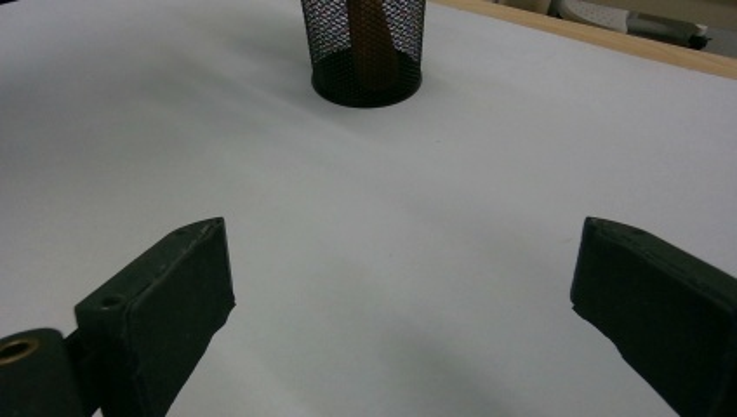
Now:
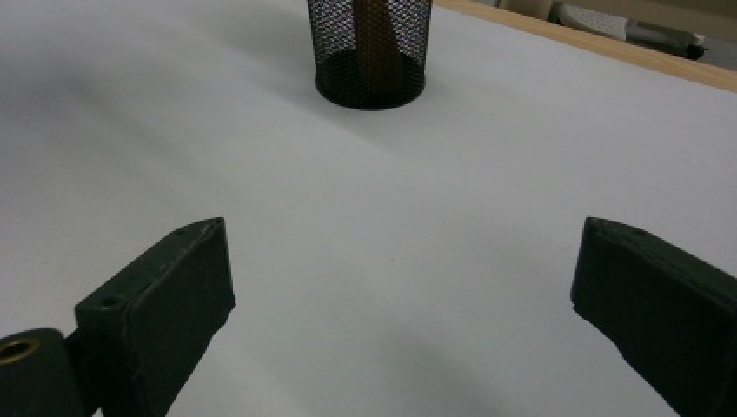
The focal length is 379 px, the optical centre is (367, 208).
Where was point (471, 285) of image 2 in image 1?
[470, 280]
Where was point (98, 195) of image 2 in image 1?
[97, 198]
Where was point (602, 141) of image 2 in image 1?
[600, 133]
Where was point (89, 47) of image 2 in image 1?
[88, 53]
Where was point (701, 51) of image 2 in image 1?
[704, 41]
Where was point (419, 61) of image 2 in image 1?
[415, 58]
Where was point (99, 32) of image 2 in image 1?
[98, 37]
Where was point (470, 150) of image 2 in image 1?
[467, 145]
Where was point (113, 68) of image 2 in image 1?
[112, 73]
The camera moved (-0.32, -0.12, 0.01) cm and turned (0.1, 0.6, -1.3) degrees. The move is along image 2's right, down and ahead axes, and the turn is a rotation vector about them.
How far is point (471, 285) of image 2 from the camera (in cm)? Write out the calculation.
Match in image 1: (470, 280)
Lens distortion: small
Corrected for the turn = (470, 280) rotated by (-0.1, -0.6, 1.3) degrees = (464, 283)
Shift in x = 464 - 471 = -7 px, too small to triangulate
Estimated depth ≈ 17.0 cm
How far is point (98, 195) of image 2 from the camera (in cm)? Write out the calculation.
Match in image 1: (97, 198)
Lens distortion: small
Corrected for the turn = (97, 198) rotated by (-0.1, -0.6, 1.3) degrees = (91, 192)
Shift in x = 91 - 98 = -7 px, too small to triangulate
Estimated depth ≈ 20.6 cm
